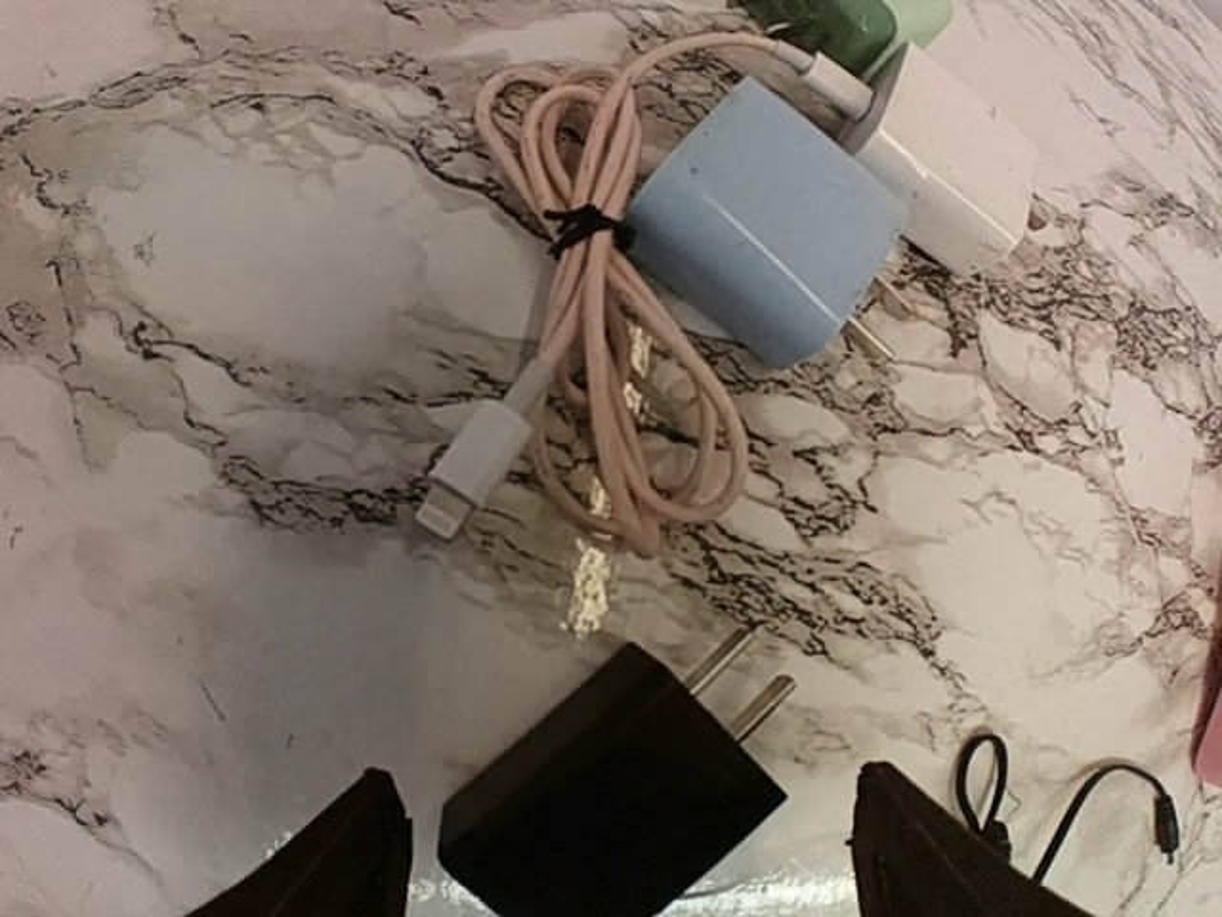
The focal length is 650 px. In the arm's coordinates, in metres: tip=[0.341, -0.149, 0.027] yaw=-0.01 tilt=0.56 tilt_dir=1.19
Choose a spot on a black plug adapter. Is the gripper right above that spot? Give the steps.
Black plug adapter: pixel (631, 791)
Going straight down, the gripper lands at: (629, 807)
Gap right in the picture ≈ 0.000 m
Gap up in the picture ≈ 0.003 m
Picture right, in the arm's axes = (cos(yaw), sin(yaw)) = (cos(-0.01), sin(-0.01)) = (1.000, -0.010)
Picture up, in the arm's axes = (-sin(yaw), cos(yaw)) = (0.010, 1.000)
Move = gap right × picture right + gap up × picture up = 0.000 × (1.000, -0.010) + 0.003 × (0.010, 1.000) = (0.000, 0.003) m
Target = tip + move = (0.341, -0.149) + (0.000, 0.003) = (0.341, -0.146) m
Length of the move = √(0.000² + 0.003²) = 0.003 m
Lined up (within 0.02 m)? 0.003 < 0.02, so yes
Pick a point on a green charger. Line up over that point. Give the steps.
Green charger: pixel (860, 33)
Going straight down, the gripper lands at: (629, 807)
Gap right in the picture ≈ 0.057 m
Gap up in the picture ≈ 0.154 m
Picture right, in the arm's axes = (cos(yaw), sin(yaw)) = (cos(-0.01), sin(-0.01)) = (1.000, -0.010)
Picture up, in the arm's axes = (-sin(yaw), cos(yaw)) = (0.010, 1.000)
Move = gap right × picture right + gap up × picture up = 0.057 × (1.000, -0.010) + 0.154 × (0.010, 1.000) = (0.059, 0.153) m
Target = tip + move = (0.341, -0.149) + (0.059, 0.153) = (0.400, 0.004) m
Length of the move = √(0.059² + 0.153²) = 0.164 m
Lined up before the move (within 0.02 m)? 0.164 ≥ 0.02, so no
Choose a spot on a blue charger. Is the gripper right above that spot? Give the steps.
Blue charger: pixel (760, 220)
Going straight down, the gripper lands at: (629, 807)
Gap right in the picture ≈ 0.024 m
Gap up in the picture ≈ 0.096 m
Picture right, in the arm's axes = (cos(yaw), sin(yaw)) = (cos(-0.01), sin(-0.01)) = (1.000, -0.010)
Picture up, in the arm's axes = (-sin(yaw), cos(yaw)) = (0.010, 1.000)
Move = gap right × picture right + gap up × picture up = 0.024 × (1.000, -0.010) + 0.096 × (0.010, 1.000) = (0.025, 0.096) m
Target = tip + move = (0.341, -0.149) + (0.025, 0.096) = (0.366, -0.053) m
Length of the move = √(0.025² + 0.096²) = 0.099 m
Lined up (within 0.02 m)? 0.099 ≥ 0.02, so no
